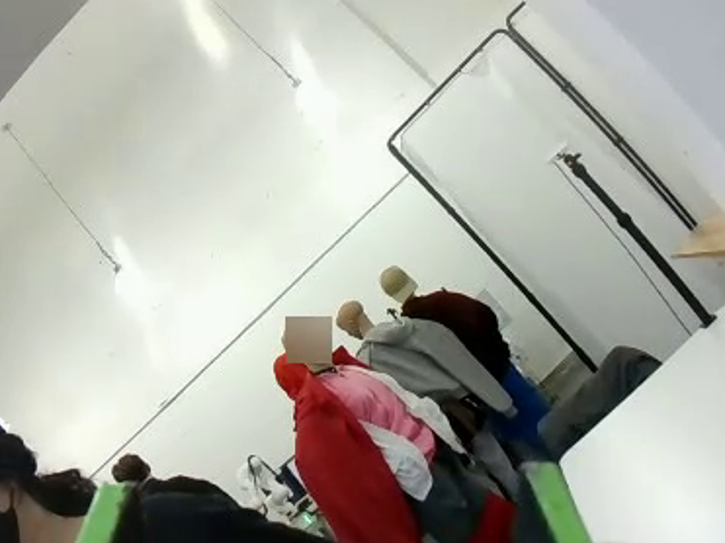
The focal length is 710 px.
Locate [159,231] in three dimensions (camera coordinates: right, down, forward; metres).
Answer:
(-1.746, -0.350, 5.880)

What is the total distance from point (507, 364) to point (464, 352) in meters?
0.267

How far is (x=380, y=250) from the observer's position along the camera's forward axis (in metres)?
5.811

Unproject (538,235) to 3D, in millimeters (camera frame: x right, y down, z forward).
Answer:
(910, -187, 3555)

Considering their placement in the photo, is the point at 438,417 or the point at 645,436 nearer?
the point at 645,436

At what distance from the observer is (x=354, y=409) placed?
245.0cm

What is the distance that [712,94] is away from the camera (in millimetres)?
1196

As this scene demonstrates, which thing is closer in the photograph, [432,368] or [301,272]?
[432,368]

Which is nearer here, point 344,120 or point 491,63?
point 491,63

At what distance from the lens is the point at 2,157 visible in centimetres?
592.5

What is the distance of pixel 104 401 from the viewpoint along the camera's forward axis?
5.882 metres

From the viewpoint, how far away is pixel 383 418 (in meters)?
2.437

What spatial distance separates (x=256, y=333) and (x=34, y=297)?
2.113 m

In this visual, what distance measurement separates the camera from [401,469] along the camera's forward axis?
7.768 feet

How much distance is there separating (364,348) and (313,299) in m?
2.504

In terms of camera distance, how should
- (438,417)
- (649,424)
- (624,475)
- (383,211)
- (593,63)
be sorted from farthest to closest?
(383,211) > (438,417) > (593,63) > (649,424) > (624,475)

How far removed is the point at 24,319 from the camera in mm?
5902

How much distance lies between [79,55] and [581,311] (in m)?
4.901

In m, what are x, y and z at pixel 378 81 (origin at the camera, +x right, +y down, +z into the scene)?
(0.149, -1.635, 5.896)

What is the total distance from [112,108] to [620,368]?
508.9 centimetres

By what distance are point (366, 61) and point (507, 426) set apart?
3.692m

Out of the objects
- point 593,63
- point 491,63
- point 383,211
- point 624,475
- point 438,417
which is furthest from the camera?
point 383,211

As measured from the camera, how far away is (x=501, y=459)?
334.3 centimetres
